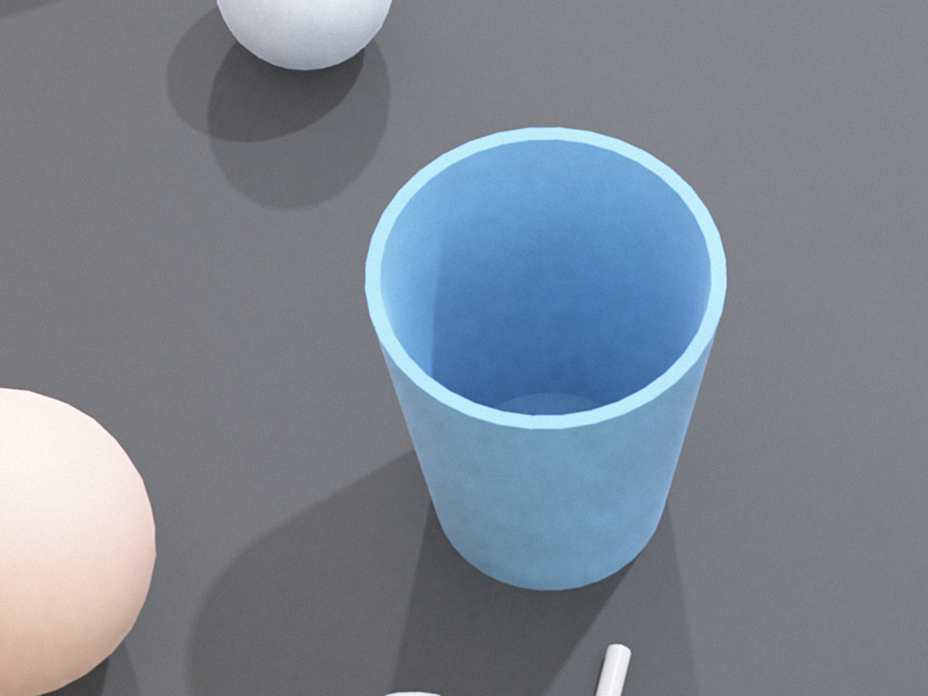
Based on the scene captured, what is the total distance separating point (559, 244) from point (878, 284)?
95mm

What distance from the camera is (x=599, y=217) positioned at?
0.817m

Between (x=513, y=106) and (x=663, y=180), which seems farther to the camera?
(x=513, y=106)

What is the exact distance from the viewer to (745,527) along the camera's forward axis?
85.0 centimetres

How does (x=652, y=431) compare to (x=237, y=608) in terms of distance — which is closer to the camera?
(x=652, y=431)

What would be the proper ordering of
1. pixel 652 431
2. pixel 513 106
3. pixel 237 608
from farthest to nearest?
pixel 513 106 > pixel 237 608 > pixel 652 431

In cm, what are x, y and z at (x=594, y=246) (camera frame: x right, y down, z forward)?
(2.8, -2.2, 82.4)

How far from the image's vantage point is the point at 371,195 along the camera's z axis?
0.901 meters

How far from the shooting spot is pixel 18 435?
31.20 inches

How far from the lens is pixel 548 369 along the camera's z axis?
85.9 cm

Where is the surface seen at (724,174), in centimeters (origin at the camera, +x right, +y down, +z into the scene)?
(6.2, -4.1, 90.2)

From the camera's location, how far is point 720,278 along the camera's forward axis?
30.76 inches

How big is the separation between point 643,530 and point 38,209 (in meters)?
0.172

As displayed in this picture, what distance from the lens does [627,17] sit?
0.928m

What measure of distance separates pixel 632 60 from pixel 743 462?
0.116m

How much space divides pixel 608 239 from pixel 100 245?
139 mm

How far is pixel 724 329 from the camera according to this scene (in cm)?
87.8

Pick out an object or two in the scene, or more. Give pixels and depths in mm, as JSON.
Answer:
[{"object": "cup", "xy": [547, 329], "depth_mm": 849}]
